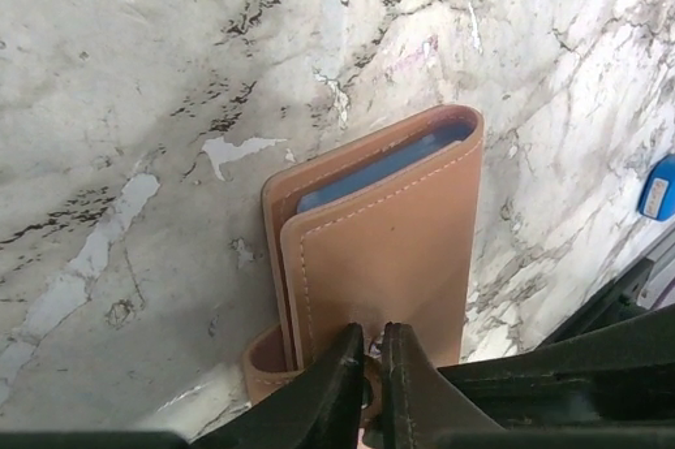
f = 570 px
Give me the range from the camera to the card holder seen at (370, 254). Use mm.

around 142 mm

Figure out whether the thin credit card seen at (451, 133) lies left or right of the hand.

right

